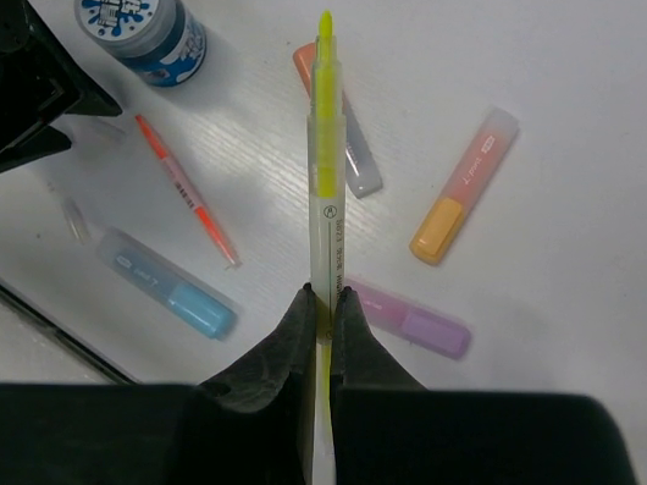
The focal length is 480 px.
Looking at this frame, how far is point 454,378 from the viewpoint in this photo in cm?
33.0

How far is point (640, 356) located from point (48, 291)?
440 mm

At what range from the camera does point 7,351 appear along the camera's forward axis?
38.3 cm

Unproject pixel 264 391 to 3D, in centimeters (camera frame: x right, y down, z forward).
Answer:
(-0.9, 2.3, 7.4)

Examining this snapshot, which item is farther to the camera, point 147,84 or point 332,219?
point 147,84

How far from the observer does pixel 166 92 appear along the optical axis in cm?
38.6

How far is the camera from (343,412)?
0.109ft

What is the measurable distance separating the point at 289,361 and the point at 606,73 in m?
0.351

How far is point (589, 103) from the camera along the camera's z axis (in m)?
0.332

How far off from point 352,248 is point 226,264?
3.77 inches

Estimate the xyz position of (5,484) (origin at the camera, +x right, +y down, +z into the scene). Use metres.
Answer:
(-0.020, 0.015, 0.031)

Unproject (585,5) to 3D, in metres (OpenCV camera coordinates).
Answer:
(0.192, -0.174, 0.338)

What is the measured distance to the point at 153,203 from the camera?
37.9 centimetres

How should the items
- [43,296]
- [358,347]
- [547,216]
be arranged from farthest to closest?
[43,296] > [547,216] > [358,347]

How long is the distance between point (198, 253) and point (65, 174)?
13.2cm

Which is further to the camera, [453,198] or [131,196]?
[131,196]

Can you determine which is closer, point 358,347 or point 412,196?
point 358,347

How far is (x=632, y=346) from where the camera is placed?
12.32 inches

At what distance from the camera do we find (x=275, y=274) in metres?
0.358

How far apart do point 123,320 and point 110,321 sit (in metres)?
0.011

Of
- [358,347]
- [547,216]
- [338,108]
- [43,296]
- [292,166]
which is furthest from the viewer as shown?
[43,296]

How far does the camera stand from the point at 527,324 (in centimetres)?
32.5

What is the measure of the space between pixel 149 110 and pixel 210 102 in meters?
0.051
